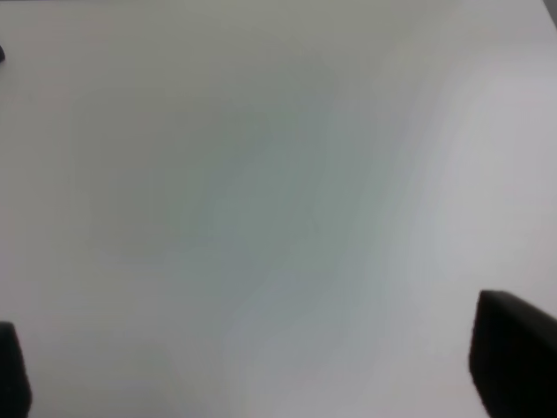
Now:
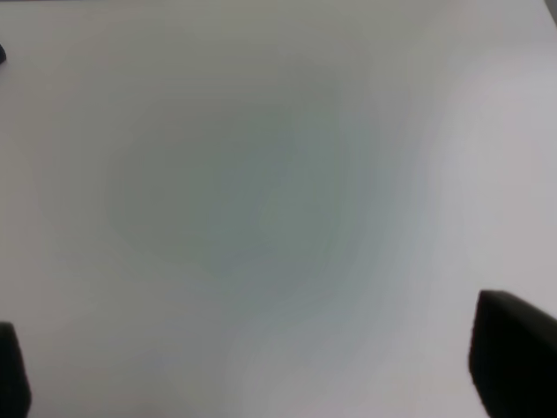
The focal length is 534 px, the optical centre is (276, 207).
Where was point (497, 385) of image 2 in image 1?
on the gripper
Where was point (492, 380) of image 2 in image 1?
on the gripper
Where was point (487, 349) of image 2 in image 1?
on the gripper
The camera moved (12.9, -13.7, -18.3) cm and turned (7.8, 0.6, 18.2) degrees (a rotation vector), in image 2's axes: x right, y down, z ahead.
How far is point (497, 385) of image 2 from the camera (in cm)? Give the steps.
Match in image 1: it moves with the camera, so can't triangulate
Estimated depth ≈ 10.3 cm
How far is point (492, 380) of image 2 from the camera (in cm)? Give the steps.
Match in image 1: it moves with the camera, so can't triangulate
Estimated depth ≈ 10.5 cm
